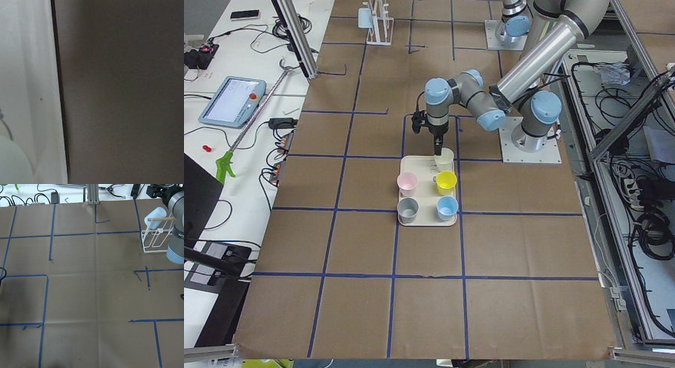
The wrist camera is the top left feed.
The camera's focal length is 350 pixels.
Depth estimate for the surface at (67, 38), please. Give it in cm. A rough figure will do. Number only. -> 20
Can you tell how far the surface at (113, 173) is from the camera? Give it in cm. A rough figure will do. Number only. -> 23
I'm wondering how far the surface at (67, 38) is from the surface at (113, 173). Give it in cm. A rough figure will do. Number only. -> 9
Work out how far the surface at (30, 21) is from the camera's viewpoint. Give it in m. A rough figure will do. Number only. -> 0.19
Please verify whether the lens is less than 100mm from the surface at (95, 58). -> No
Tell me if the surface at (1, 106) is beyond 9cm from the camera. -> Yes
